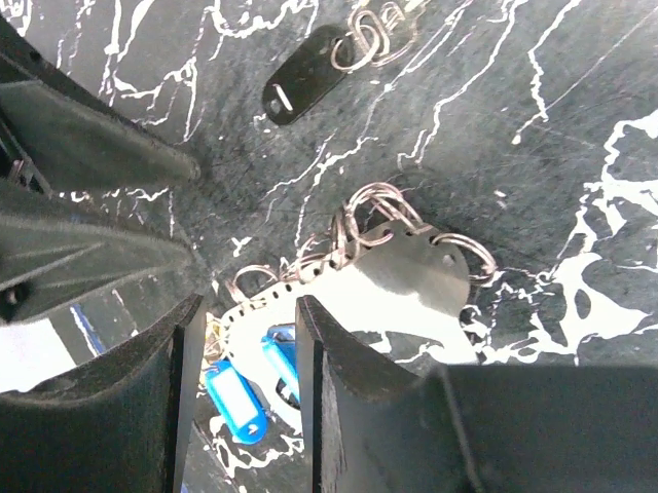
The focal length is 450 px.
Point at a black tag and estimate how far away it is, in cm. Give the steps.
Pixel: (301, 81)
Edges: (268, 116), (346, 36)
Apparent span = √((346 − 268)² + (116 − 36)²) = 112 px
True span ≈ 4.6 cm
Distance from the camera = focal length × true span / apparent span = 450 × 4.6 / 112 = 18.5 cm
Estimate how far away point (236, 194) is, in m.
0.222
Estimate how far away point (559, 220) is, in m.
0.138
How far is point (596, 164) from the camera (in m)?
0.128
